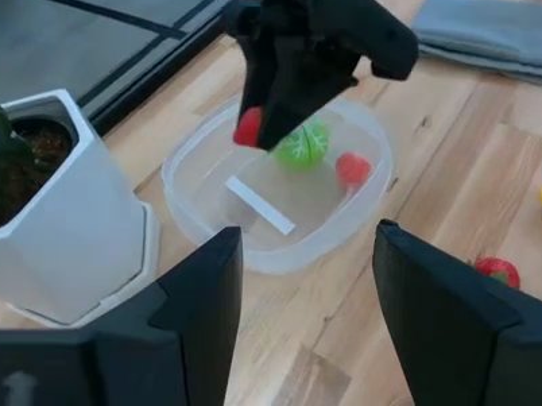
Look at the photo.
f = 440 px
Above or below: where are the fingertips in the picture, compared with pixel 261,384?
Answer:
above
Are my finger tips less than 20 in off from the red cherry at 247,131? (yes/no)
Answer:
yes
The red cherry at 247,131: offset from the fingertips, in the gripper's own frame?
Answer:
left 0.9 in, down 1.1 in, forward 8.3 in
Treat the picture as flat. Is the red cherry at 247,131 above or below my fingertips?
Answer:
above
